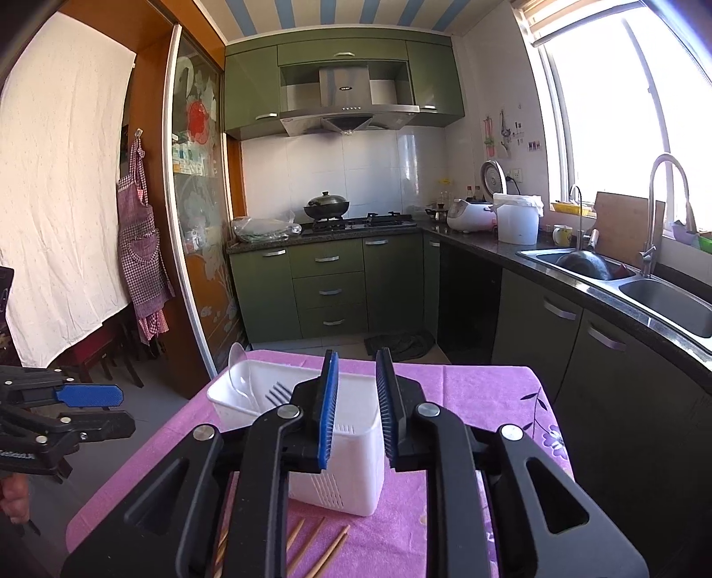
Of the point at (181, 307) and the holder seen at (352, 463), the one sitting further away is the point at (181, 307).
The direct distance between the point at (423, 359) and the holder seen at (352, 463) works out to 160.2 centimetres.
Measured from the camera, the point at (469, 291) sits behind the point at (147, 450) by 89.9 centimetres.
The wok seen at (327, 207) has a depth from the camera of 176.6 centimetres.
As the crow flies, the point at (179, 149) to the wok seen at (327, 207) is 102.8 centimetres.
